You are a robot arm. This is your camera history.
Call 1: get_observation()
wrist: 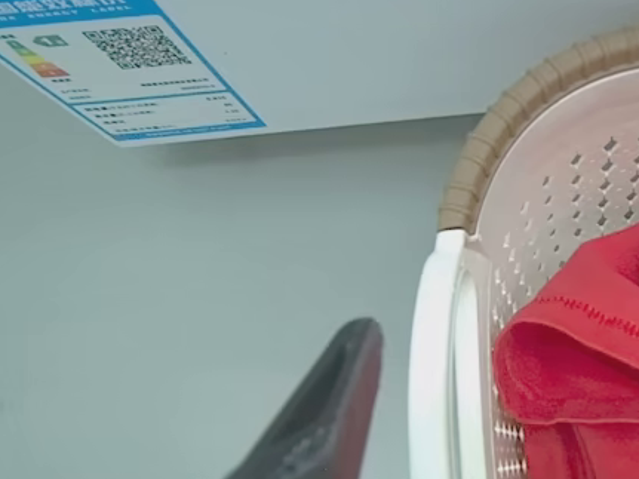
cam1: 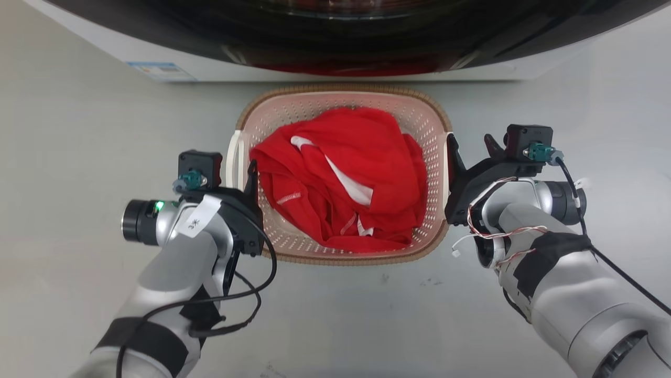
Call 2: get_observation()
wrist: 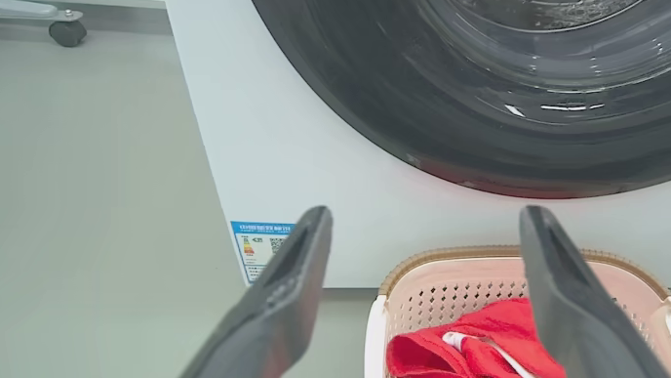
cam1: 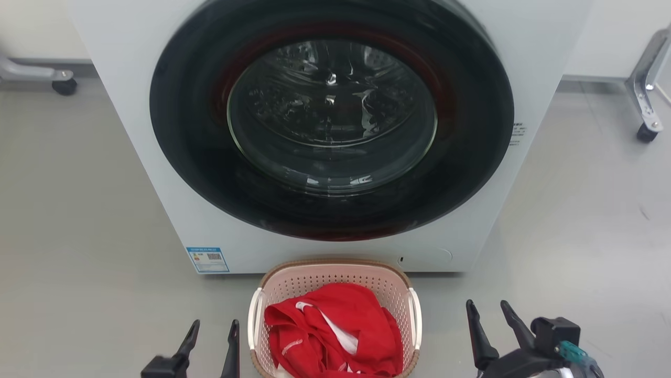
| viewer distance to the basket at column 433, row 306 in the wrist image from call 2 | 484 mm |
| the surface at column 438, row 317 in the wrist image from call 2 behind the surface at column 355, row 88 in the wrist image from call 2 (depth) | 112 mm |
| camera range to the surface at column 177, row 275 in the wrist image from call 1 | 377 mm |
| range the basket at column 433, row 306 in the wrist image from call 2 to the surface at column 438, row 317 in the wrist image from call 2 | 18 mm |
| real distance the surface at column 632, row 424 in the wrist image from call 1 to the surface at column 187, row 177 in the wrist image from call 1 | 258 mm |
